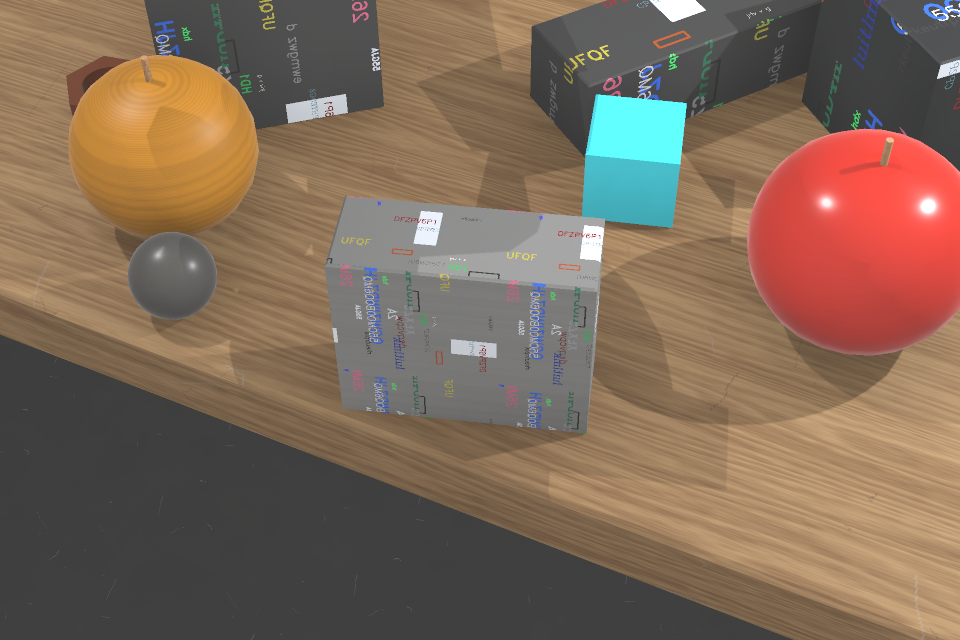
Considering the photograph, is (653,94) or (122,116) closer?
(122,116)

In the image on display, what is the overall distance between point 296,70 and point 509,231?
166mm

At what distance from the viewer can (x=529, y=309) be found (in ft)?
1.467

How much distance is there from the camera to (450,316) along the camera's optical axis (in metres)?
0.455

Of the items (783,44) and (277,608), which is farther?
(277,608)

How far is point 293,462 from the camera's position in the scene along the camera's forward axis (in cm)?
130.4

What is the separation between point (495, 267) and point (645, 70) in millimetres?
157

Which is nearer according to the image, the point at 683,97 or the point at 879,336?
the point at 879,336

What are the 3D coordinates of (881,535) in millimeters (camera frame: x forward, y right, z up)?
(462, 128, -68)

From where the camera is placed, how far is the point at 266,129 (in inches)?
23.46

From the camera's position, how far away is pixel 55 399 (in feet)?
4.445

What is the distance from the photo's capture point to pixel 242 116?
1.739 ft

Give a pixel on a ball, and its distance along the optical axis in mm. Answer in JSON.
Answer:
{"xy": [172, 275], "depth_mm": 504}

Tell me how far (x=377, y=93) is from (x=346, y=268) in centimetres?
17.1

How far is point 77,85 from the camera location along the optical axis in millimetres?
589

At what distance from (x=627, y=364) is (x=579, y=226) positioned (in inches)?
2.93

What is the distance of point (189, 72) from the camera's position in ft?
1.718

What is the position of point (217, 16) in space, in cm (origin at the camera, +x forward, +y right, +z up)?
(55.1, -9.9, 11.5)
